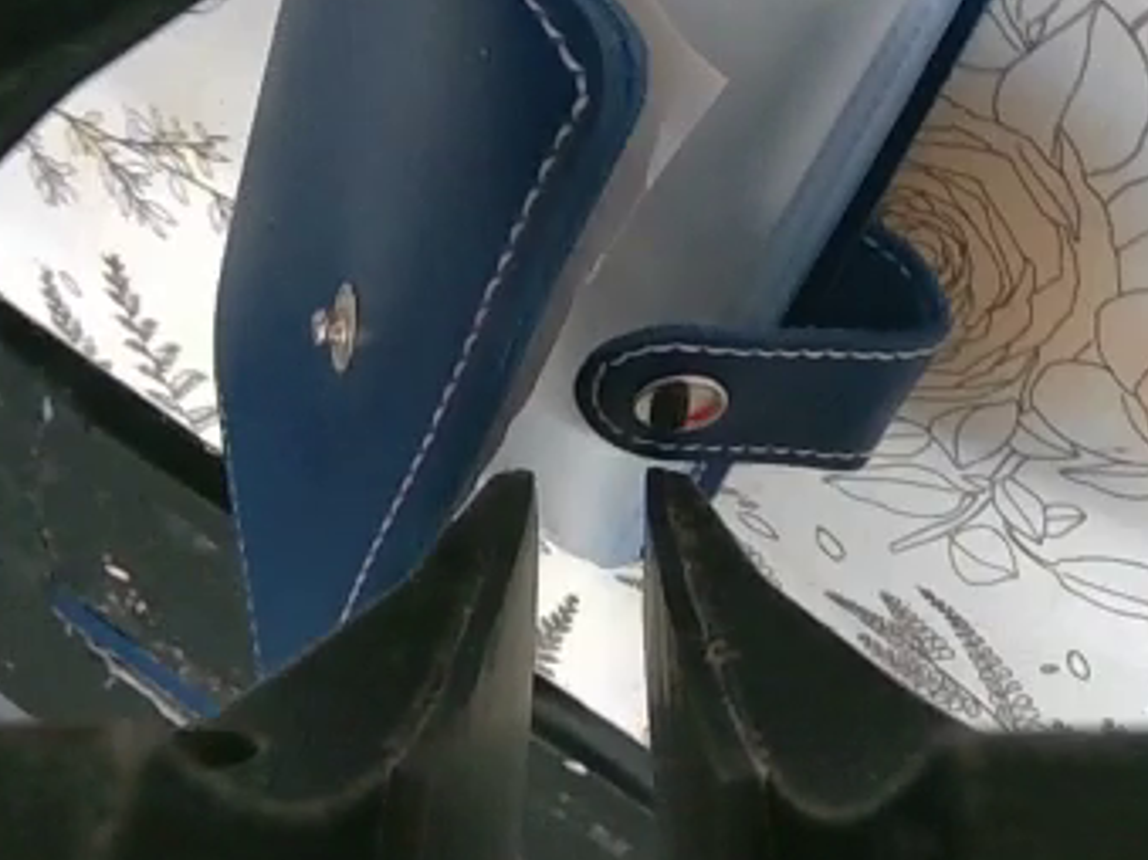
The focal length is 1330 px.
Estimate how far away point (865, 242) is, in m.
0.147
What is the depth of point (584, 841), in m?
0.250
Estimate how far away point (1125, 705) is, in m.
0.168
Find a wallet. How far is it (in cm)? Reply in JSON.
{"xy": [567, 194], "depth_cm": 9.6}
